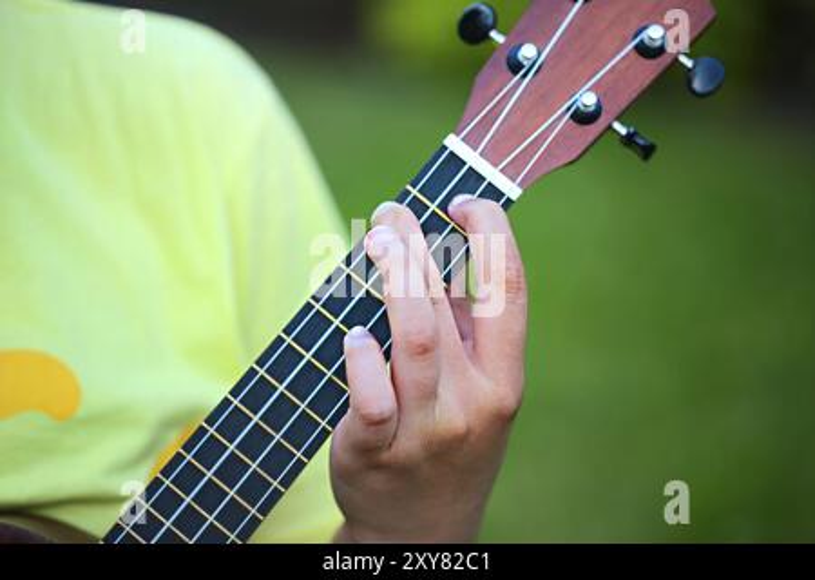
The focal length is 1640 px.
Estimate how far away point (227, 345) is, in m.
0.65
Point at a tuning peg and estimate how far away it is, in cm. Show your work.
Location: (703, 75)
Endpoints: (680, 53), (719, 87)
Size in pixels = √((719 - 680)² + (87 - 53)²) = 52 px
Physical size ≈ 1.8 cm
Distance from the camera = focal length × physical size / size in pixels = 1640 × 1.8 / 52 = 56.8 cm
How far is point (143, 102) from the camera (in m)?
0.66
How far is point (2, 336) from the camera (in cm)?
59.5
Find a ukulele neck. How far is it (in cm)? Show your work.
Location: (296, 383)
Endpoints: (151, 542), (480, 158)
Size in pixels = √((480 - 151)² + (542 - 158)²) = 506 px
Physical size ≈ 17.7 cm
Distance from the camera = focal length × physical size / size in pixels = 1640 × 17.7 / 506 = 57.4 cm
